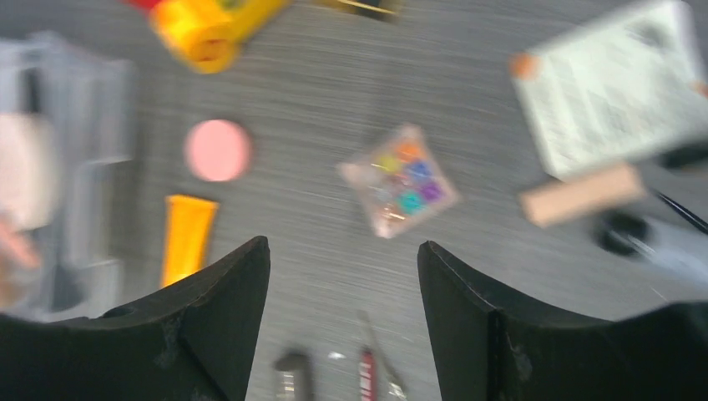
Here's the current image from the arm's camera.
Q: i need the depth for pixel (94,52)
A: 14.1 inches
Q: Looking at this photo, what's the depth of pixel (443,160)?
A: 11.7 inches
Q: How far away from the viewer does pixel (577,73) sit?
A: 10.6 inches
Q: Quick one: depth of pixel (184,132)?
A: 13.6 inches
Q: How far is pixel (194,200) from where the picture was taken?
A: 13.3 inches
